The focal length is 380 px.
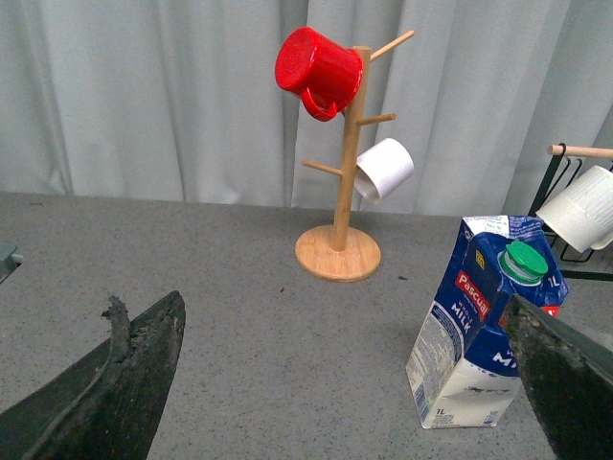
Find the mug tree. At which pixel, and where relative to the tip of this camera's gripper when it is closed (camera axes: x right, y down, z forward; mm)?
(344, 143), offset (38, -133, 373)

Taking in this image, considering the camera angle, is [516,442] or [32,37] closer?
[516,442]

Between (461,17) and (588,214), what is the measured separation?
318mm

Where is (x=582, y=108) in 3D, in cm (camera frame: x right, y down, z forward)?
(44.1, -20.2, 60.3)

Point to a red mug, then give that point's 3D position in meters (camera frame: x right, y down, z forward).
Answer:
(316, 67), at (0.011, -0.165, 0.374)

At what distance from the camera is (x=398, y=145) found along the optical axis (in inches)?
19.97

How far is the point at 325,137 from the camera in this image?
2.008 feet

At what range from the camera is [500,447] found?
0.352m

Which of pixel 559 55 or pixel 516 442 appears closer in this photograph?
pixel 516 442

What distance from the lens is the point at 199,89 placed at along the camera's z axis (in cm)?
58.7

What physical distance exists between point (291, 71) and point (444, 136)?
0.340 m

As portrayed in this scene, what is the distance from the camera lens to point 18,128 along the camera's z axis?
2.050 ft

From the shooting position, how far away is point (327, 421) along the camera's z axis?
1.192 feet

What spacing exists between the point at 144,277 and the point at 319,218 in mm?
298

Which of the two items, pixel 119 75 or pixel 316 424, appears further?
pixel 119 75

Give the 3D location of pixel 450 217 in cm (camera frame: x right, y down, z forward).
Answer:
(26.6, -3.4, 70.0)

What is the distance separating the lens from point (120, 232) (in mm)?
599

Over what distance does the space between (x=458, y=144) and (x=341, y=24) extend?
267 mm

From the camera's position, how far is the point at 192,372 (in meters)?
0.398
